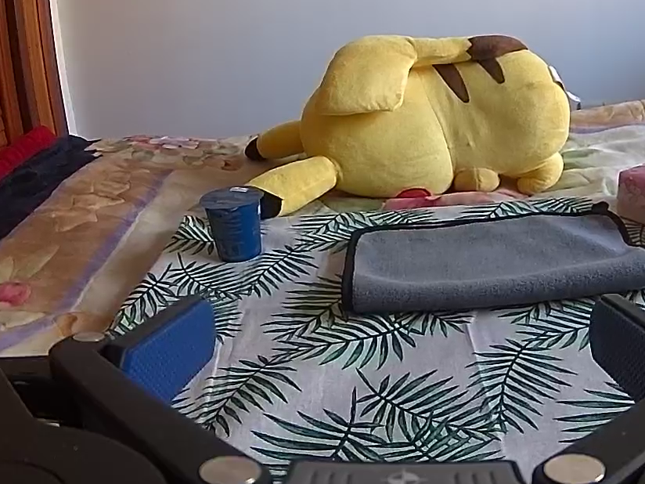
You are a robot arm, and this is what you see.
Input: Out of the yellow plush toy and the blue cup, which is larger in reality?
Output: yellow plush toy
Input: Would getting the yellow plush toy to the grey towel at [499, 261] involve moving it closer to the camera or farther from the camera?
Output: closer
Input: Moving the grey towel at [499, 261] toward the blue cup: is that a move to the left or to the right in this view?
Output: left
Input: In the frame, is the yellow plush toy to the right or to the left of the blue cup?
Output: right
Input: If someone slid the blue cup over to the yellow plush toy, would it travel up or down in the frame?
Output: up
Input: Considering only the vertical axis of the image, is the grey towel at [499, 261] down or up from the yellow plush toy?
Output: down
